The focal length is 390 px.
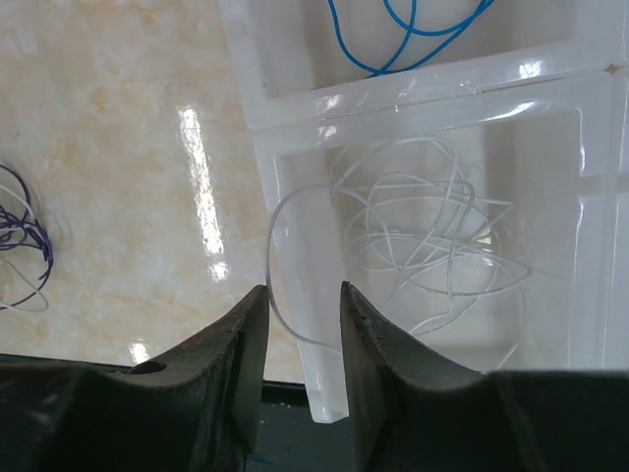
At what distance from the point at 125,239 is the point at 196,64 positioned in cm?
13.3

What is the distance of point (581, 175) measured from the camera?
0.411 feet

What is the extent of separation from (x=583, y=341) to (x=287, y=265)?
118mm

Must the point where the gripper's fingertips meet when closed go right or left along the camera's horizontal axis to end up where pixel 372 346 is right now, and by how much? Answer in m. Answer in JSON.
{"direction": "right", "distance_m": 0.017}

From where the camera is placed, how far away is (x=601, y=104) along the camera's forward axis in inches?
4.59

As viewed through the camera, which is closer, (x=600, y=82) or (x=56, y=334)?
(x=600, y=82)

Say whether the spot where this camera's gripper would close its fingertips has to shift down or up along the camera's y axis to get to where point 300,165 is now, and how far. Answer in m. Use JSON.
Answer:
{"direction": "up", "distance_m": 0.049}

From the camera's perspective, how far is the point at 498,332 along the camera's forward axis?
0.23 m

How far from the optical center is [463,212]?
0.21 meters

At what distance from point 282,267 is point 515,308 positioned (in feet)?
0.48

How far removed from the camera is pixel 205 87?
0.22 m

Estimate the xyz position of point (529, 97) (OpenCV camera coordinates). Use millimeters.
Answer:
(68, -45, 121)

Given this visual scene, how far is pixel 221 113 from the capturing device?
226 millimetres

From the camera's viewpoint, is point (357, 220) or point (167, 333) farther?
point (167, 333)

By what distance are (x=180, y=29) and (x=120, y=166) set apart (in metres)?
0.10

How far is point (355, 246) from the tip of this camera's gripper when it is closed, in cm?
9.1

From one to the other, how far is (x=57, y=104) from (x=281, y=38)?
178 millimetres

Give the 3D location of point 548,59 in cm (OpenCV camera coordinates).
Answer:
(7.2, -5.5, 11.6)

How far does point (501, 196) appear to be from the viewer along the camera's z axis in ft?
0.67

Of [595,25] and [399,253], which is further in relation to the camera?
[399,253]

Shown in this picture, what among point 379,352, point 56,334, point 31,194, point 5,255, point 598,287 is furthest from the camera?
point 56,334

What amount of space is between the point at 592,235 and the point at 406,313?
0.421 ft

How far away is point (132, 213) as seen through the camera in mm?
265

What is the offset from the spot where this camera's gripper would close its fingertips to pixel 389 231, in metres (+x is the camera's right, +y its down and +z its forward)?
(0.048, -0.025, 0.077)

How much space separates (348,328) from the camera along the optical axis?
117 mm

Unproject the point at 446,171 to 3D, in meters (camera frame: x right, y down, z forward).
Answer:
(0.071, -0.037, 0.208)

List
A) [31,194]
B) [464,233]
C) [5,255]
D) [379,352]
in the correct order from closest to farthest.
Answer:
1. [379,352]
2. [464,233]
3. [31,194]
4. [5,255]
